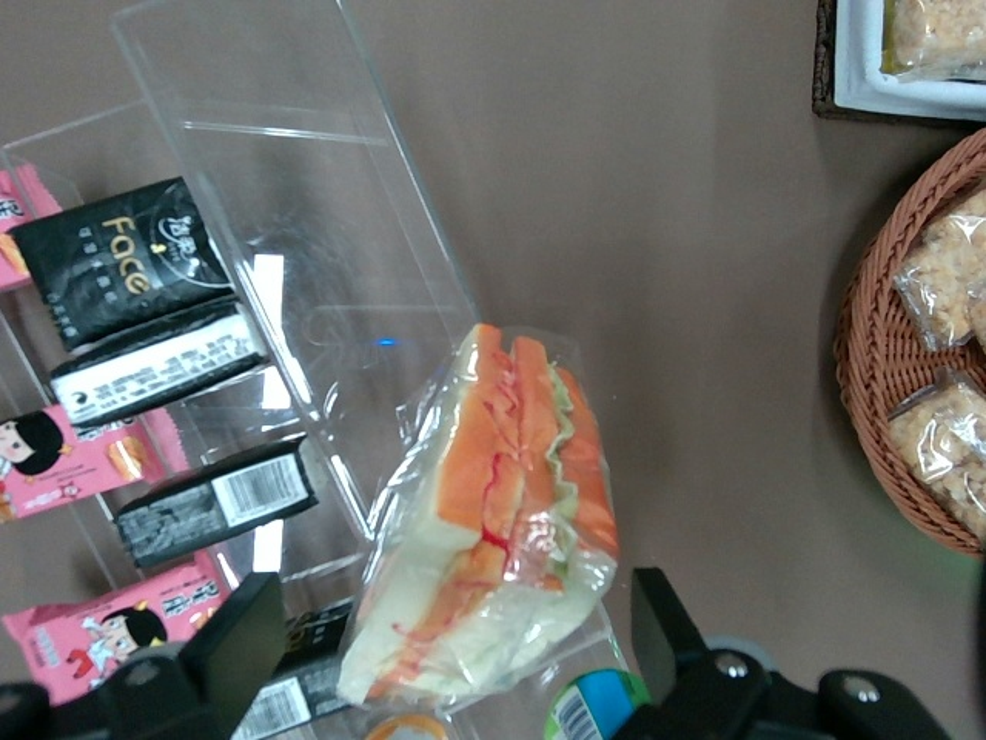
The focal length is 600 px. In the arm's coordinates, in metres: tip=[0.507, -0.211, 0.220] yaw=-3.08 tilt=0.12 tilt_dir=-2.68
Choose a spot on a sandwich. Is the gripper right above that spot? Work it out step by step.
Sandwich: pixel (503, 524)
Where the gripper would land: (462, 575)
Offset right in the picture ~ 0.009 m
Offset up in the picture ~ 0.019 m
Picture right, in the arm's axes = (cos(yaw), sin(yaw)) = (cos(-3.08), sin(-3.08)) = (-0.998, -0.062)
Picture up, in the arm's axes = (-sin(yaw), cos(yaw)) = (0.062, -0.998)
Move = offset right * picture right + offset up * picture up = 0.009 * (-0.998, -0.062) + 0.019 * (0.062, -0.998) = (-0.008, -0.020) m
Target = tip + move = (0.507, -0.211) + (-0.008, -0.020) = (0.499, -0.231) m
Distance to move = sqrt((-0.008)**2 + (-0.020)**2) = 0.022 m
Lined up (within 0.02 m)? 0.022 >= 0.02, so no
